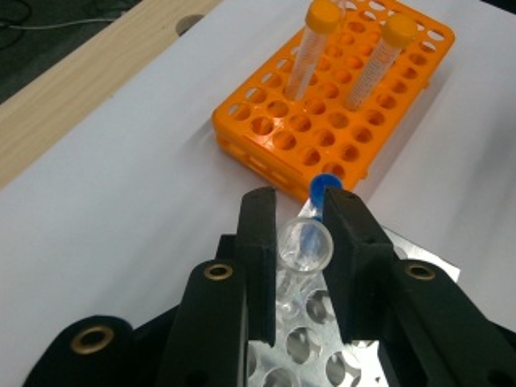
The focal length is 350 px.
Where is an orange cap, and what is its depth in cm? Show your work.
Position in the image: (400, 28)
Endpoints: (386, 24), (414, 38)
Size in the image = √((414 − 386)² + (38 − 24)²) = 31 px
Physical size ≈ 1.9 cm
Distance = focal length × physical size / size in the image = 350 × 1.9 / 31 = 21.5 cm
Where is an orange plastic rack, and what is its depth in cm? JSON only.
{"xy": [302, 139], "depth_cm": 27.3}
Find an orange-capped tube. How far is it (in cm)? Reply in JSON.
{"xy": [320, 16], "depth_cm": 21.8}
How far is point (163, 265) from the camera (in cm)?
27.0
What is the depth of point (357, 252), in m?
0.077
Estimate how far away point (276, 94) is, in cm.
29.1
